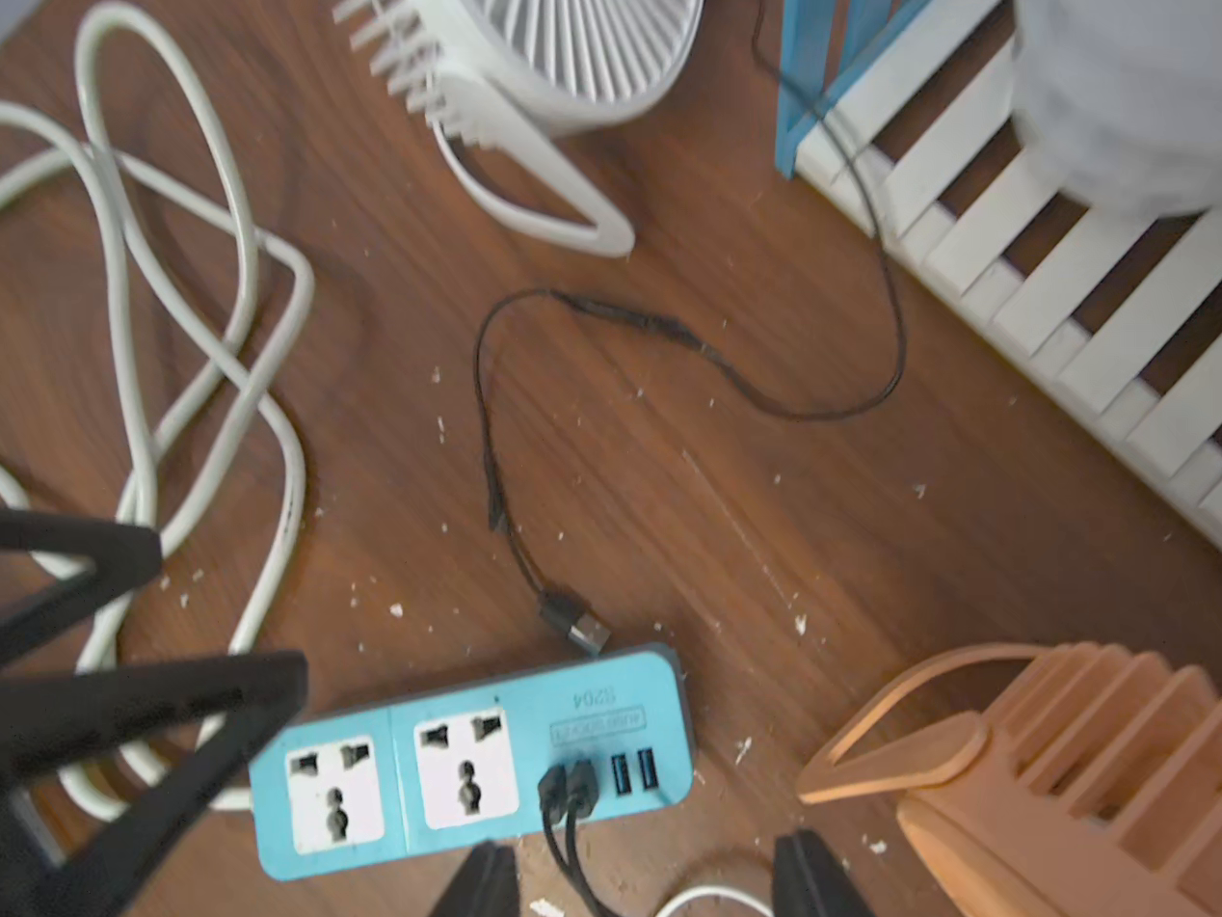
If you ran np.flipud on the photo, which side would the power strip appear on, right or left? Left
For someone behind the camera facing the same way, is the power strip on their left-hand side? Yes
